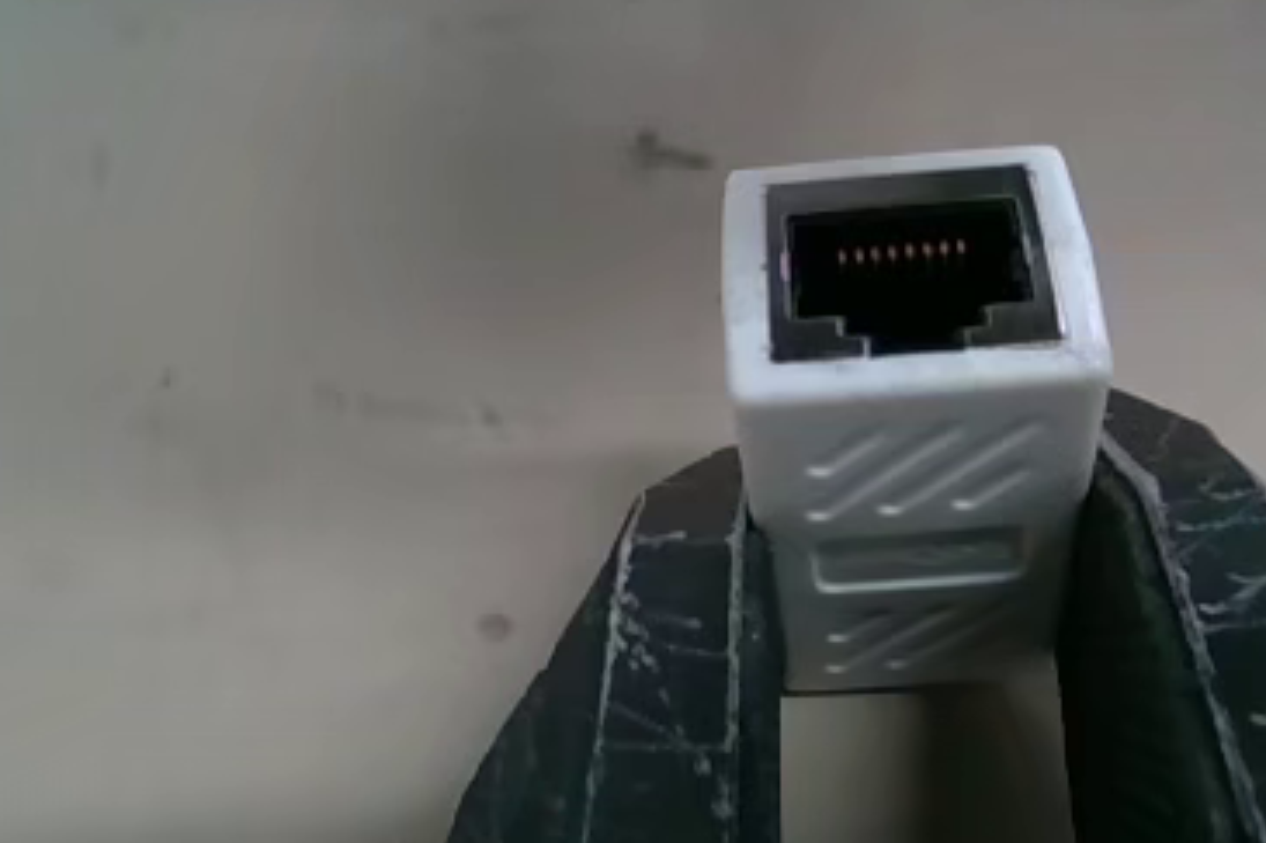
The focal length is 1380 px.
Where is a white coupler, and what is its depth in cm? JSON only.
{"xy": [910, 386], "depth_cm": 7.3}
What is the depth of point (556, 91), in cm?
13.4
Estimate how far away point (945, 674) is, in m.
0.089
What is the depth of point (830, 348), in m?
0.076
